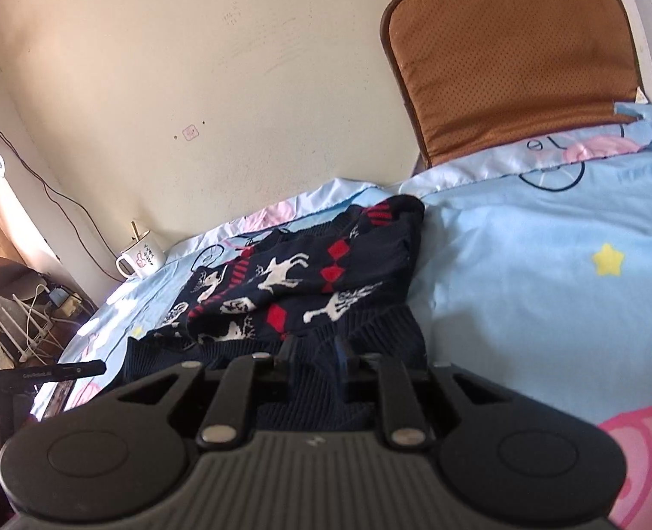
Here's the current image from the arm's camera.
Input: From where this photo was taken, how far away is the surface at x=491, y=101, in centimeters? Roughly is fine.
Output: Roughly 31 centimeters
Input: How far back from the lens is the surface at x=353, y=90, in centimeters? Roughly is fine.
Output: Roughly 37 centimeters
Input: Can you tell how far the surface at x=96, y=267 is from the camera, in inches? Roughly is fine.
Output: Roughly 31 inches
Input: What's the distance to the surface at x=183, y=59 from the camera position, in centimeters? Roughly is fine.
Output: Roughly 39 centimeters
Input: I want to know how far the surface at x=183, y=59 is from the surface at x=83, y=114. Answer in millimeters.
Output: Roughly 323 millimeters
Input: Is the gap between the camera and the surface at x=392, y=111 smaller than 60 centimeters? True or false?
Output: True
